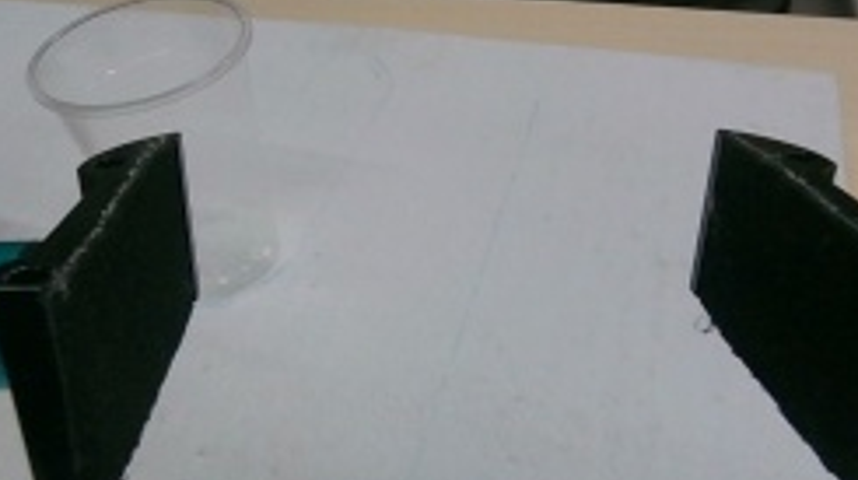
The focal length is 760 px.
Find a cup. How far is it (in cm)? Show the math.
Position in the image: (141, 75)
Edges: (103, 11), (271, 212)
Size in the image = sqrt((271 - 103)^2 + (212 - 11)^2) = 262 px
Real size ≈ 9.0 cm
Distance = focal length * real size / size in the image = 760 * 9.0 / 262 = 26.1 cm
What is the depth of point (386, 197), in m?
0.315
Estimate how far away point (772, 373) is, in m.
0.095
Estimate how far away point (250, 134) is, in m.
0.255
